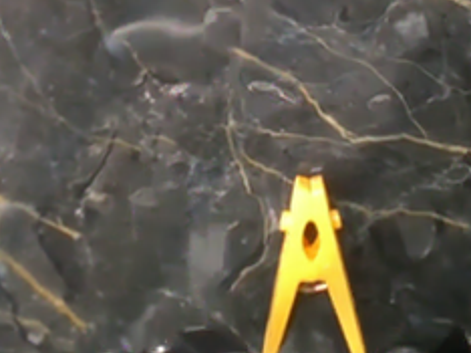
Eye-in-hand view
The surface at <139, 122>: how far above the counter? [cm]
0.0 cm.
